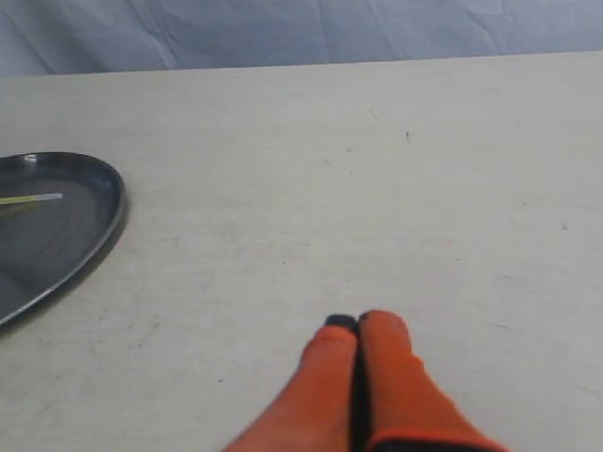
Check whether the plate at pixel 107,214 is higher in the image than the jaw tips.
Yes.

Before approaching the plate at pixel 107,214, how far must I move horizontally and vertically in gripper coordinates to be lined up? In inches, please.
To line the gripper up with the plate at pixel 107,214 in its own frame, it should move 8.0 inches to the left and 3.7 inches down.

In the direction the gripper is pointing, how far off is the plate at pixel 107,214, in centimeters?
The gripper's remaining advance to be level with the plate at pixel 107,214 is 32.9 centimeters.

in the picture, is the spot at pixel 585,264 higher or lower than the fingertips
The spot at pixel 585,264 is higher in the picture.

